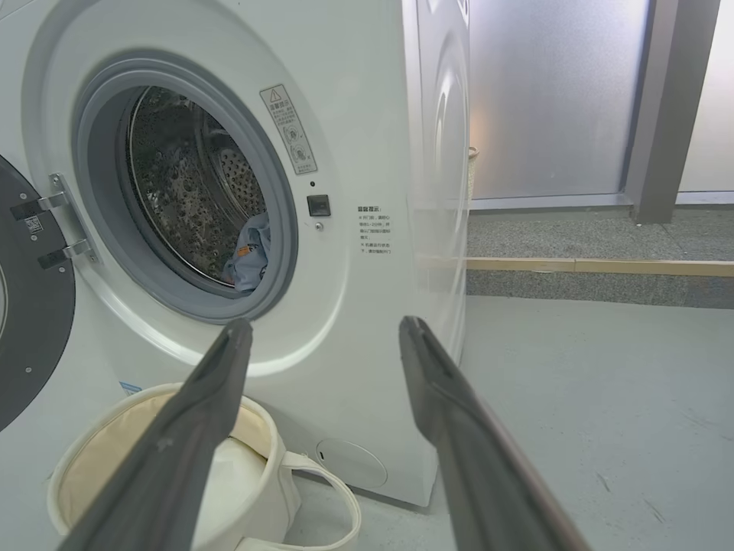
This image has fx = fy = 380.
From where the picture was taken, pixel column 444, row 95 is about 42.0 cm away.
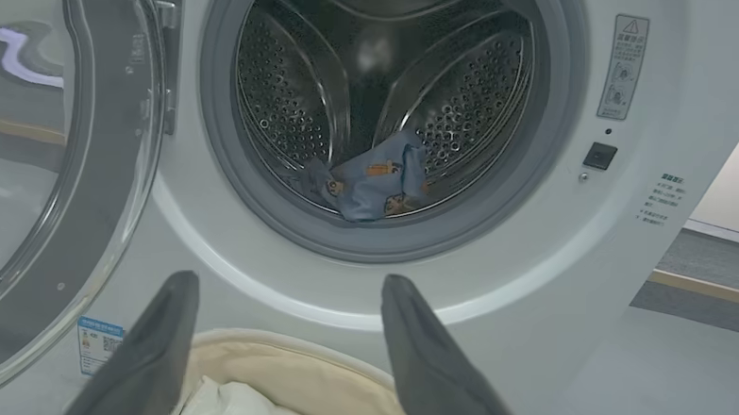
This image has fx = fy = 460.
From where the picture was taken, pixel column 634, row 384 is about 94.9 cm away.
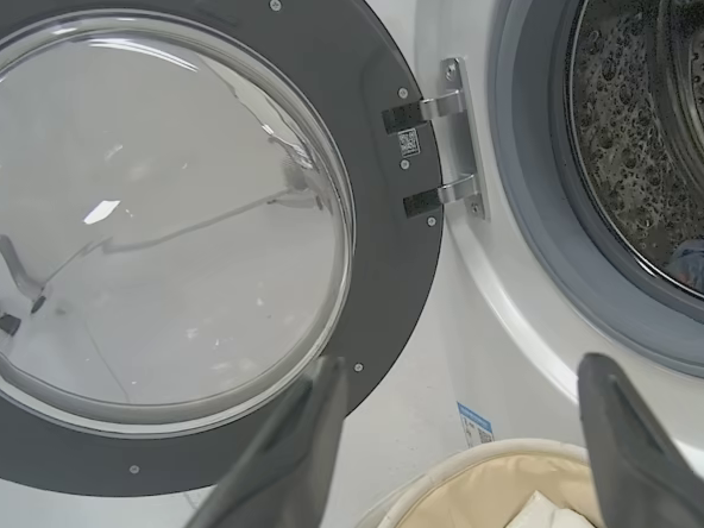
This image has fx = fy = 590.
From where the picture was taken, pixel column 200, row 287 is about 47.8 cm away.
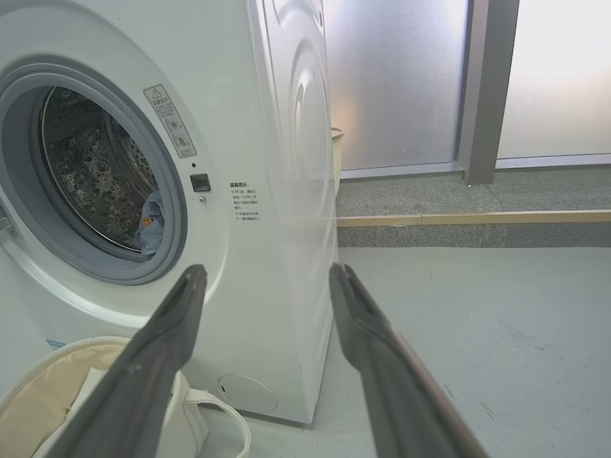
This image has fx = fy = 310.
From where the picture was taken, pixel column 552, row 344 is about 70.7 cm away.
